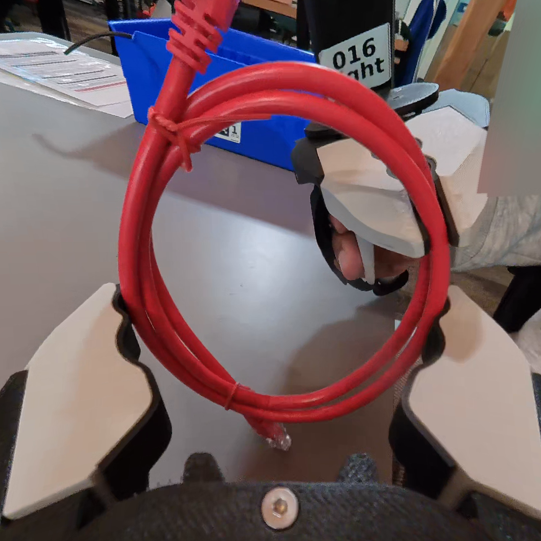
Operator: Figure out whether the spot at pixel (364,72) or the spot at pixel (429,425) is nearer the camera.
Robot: the spot at pixel (429,425)
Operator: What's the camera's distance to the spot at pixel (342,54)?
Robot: approx. 185 millimetres
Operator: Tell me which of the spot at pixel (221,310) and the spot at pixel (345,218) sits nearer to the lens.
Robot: the spot at pixel (345,218)
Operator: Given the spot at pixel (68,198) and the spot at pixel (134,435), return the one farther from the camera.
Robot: the spot at pixel (68,198)
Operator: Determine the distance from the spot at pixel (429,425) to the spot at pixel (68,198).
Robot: approx. 335 millimetres
